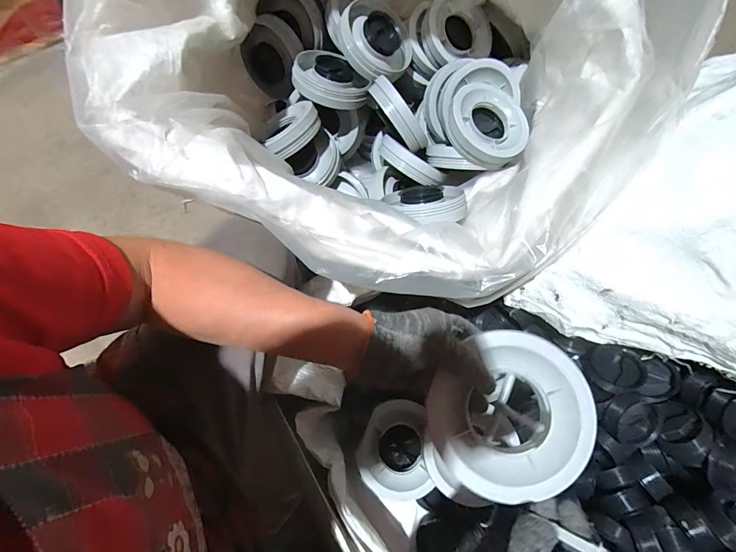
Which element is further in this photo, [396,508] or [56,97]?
[56,97]

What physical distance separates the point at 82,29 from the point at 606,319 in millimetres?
686

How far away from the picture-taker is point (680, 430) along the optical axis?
48.7cm

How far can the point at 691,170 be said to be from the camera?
0.42m

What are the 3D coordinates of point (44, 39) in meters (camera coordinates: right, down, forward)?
(-1.090, -0.797, 1.187)

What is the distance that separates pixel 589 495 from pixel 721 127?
524 millimetres

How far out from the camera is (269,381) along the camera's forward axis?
1.551 ft

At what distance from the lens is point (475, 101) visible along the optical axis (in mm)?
554

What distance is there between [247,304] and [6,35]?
5.336 feet

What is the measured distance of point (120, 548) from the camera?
18.7cm

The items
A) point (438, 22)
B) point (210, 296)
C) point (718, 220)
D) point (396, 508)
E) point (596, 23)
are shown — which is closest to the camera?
point (210, 296)

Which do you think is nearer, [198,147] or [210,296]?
[210,296]

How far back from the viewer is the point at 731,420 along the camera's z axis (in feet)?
1.60

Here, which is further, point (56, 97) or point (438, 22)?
point (56, 97)

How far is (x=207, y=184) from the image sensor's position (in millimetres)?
348

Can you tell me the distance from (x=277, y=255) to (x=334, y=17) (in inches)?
17.84

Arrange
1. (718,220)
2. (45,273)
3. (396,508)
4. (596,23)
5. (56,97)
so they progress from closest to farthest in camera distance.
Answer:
(45,273), (718,220), (596,23), (396,508), (56,97)

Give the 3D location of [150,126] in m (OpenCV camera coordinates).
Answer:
(-0.214, -0.147, 0.346)

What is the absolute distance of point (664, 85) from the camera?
17.37 inches

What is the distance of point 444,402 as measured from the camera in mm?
300

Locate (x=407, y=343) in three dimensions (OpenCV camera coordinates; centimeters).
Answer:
(3.2, 5.5, 28.8)

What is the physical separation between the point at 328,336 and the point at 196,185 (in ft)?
0.64

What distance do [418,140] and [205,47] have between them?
0.33 m
